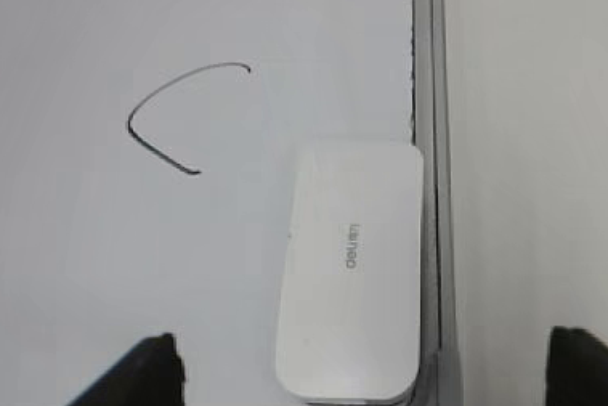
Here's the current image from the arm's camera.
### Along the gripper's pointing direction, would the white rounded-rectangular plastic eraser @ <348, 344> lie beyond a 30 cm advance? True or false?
false

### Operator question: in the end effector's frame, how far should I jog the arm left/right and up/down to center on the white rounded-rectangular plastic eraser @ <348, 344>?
left by 0.2 cm; down by 11.3 cm

